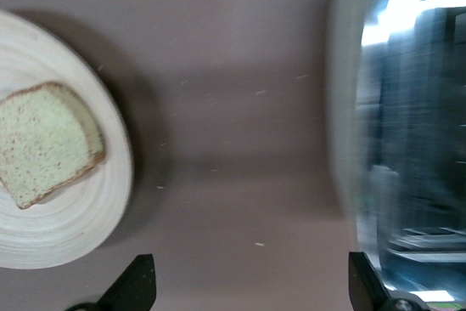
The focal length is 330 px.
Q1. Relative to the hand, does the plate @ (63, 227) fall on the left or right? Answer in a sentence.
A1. Horizontally, the plate is offset from the gripper to the left.

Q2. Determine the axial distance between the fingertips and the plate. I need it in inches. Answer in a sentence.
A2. The plate lies ahead of the gripper tips, along the gripper axis, by 9.2 in.

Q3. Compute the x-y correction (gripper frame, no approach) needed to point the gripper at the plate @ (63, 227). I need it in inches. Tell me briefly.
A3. Move 9.7 in to the left and 3.0 in down.

